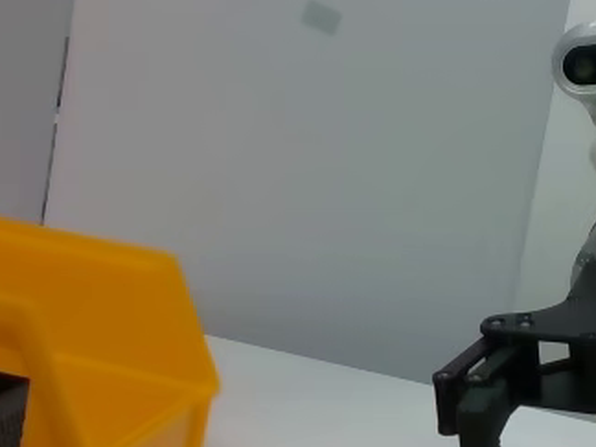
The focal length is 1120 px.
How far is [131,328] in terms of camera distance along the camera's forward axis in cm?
56.3

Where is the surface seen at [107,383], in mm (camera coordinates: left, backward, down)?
(92, -561, 78)

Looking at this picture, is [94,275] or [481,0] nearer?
[94,275]

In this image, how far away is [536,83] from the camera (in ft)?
3.020

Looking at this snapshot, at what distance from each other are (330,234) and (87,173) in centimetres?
20.6

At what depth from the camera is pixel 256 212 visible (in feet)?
3.096

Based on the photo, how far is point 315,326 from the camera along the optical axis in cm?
95.7

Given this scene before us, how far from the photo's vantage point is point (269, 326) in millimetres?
958

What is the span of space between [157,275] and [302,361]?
1.028 feet

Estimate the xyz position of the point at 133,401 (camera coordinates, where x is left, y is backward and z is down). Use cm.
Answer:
(7.9, -55.6, 8.7)

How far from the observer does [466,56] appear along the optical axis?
91.8 centimetres

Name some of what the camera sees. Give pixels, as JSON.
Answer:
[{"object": "trash can", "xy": [17, 365]}]

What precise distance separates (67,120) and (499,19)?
364 millimetres

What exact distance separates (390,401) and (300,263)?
19.9 cm

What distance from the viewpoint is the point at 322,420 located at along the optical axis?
28.46 inches

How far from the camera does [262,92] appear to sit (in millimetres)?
929

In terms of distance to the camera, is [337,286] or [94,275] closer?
[94,275]
